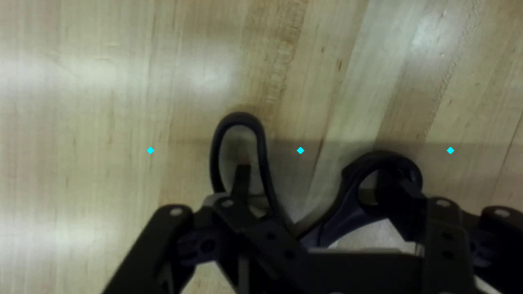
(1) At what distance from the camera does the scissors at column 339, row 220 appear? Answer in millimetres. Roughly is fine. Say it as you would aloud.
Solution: one hundred sixty-five millimetres
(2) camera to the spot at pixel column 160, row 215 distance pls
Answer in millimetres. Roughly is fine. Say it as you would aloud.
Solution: one hundred eight millimetres
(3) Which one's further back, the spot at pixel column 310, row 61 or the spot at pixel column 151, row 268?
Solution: the spot at pixel column 310, row 61
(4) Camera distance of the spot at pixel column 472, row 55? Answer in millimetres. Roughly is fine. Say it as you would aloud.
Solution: one hundred forty-six millimetres
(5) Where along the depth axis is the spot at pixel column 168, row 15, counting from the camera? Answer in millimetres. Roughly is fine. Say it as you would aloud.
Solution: one hundred thirty-five millimetres
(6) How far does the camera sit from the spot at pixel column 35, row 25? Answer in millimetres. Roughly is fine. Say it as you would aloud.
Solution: one hundred thirty-three millimetres
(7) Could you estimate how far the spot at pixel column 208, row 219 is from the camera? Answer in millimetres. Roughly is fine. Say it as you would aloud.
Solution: one hundred sixteen millimetres
